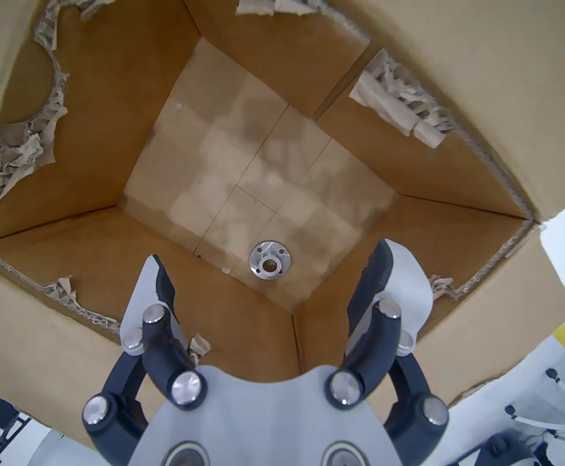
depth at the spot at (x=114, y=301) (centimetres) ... 17.0
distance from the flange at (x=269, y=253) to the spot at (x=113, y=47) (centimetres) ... 24.7
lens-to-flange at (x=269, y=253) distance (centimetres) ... 29.5
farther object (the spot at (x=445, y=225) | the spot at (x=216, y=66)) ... spot at (x=216, y=66)
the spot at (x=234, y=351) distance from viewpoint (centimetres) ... 20.5
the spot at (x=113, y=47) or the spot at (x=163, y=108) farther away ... spot at (x=163, y=108)
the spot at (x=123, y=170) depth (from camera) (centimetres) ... 24.2
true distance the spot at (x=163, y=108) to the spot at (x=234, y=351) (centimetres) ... 27.5
